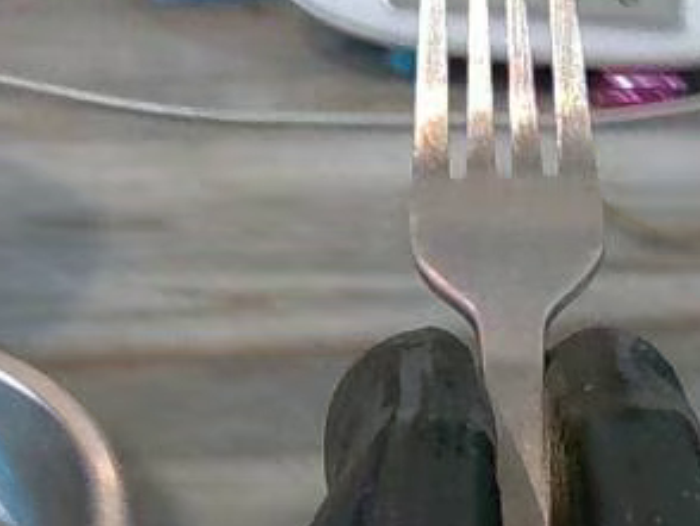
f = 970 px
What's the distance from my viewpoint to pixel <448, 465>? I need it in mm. Around 70 mm.
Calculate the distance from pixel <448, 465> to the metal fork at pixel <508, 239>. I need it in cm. Roughly 5.2 cm.
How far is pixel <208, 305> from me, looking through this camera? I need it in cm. Close to 27.6 cm.
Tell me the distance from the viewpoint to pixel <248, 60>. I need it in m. About 0.440 m from the camera.
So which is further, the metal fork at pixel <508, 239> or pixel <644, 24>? pixel <644, 24>
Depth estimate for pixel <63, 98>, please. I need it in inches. Maybe 15.7 in.
